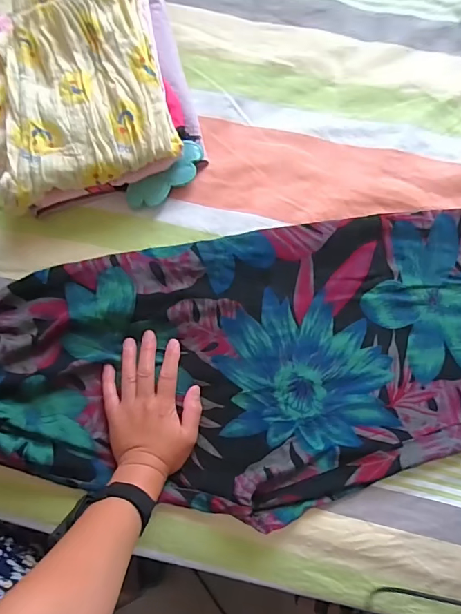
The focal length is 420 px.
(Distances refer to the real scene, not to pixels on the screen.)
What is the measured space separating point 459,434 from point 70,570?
0.42 metres

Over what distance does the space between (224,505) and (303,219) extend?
35.5 cm

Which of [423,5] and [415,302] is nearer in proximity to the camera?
[415,302]

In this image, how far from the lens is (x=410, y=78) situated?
0.55 m

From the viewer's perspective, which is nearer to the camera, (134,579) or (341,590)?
(341,590)

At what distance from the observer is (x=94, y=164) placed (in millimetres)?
506

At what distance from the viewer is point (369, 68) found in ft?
1.84

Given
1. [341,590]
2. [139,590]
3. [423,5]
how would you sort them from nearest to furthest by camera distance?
[341,590] → [423,5] → [139,590]

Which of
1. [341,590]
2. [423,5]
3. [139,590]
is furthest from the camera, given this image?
[139,590]

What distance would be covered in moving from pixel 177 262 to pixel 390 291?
0.848ft

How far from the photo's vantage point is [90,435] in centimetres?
48.8

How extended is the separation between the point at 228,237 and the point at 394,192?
0.675 feet

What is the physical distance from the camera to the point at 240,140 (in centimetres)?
55.4

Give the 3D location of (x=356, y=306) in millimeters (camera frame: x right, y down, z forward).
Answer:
(152, 5, 496)

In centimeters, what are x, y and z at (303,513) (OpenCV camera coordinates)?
(8.6, 24.4, 44.9)

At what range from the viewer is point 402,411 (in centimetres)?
46.9

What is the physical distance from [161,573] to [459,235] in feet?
2.79

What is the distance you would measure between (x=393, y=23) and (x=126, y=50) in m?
0.33

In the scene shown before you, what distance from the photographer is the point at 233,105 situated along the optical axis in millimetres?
568

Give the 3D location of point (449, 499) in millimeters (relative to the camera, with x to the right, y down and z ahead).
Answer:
(256, 228, 444)

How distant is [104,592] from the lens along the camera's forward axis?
1.038ft

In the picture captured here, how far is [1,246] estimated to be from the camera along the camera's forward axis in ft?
1.83

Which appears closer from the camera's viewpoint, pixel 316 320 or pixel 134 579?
pixel 316 320
